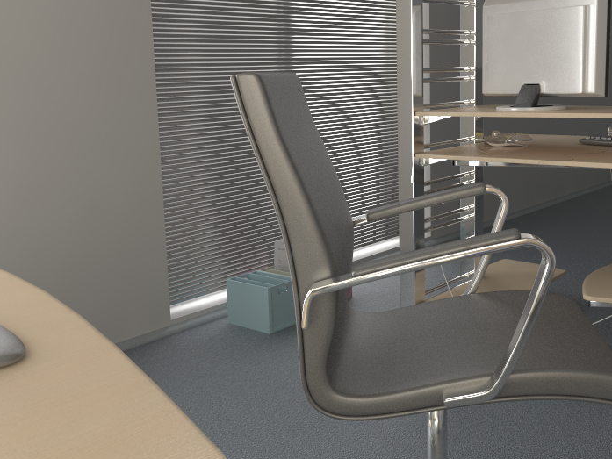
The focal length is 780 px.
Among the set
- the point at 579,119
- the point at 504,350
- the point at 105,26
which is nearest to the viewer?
the point at 504,350

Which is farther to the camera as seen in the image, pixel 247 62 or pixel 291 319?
pixel 247 62

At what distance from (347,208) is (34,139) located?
145cm

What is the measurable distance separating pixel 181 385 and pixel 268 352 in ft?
1.36

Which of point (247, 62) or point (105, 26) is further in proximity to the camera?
point (247, 62)

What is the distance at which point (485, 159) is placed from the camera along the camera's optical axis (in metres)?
2.75

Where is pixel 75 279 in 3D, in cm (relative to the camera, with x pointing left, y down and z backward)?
(85, 18, -288)

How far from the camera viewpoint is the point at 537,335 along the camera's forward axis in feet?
4.77

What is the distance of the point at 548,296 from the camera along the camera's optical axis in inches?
67.3

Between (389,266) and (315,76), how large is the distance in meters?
2.76

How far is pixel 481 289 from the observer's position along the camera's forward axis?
3.25 meters

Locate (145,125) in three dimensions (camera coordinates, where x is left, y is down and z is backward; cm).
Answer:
(63, -41, -305)

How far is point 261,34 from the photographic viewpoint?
3.56 metres

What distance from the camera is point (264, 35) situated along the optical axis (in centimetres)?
358

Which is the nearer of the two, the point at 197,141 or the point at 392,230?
the point at 197,141

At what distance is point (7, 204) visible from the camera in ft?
8.70

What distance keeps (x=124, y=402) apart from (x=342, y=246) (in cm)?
76

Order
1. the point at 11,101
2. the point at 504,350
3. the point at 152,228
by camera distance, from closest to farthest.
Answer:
the point at 504,350 → the point at 11,101 → the point at 152,228

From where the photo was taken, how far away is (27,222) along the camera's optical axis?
2714 mm

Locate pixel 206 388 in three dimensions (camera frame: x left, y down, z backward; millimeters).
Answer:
(337, 539, -2665)

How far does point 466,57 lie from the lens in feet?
10.7

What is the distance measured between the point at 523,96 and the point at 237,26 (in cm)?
135

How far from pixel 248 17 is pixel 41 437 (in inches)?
119
